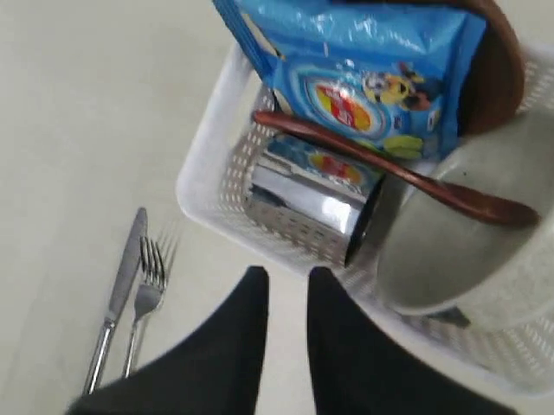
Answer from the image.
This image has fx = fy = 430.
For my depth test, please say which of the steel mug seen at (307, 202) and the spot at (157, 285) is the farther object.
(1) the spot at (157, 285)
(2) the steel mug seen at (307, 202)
(1)
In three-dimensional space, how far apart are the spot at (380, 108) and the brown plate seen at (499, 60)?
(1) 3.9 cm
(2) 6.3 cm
(2)
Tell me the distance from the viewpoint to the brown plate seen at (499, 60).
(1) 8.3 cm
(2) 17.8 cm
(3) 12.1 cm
(2)
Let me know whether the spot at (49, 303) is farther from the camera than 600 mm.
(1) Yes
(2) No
(2)
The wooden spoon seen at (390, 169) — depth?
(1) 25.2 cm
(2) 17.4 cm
(1)
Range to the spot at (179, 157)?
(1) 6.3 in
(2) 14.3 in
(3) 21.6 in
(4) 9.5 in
(2)
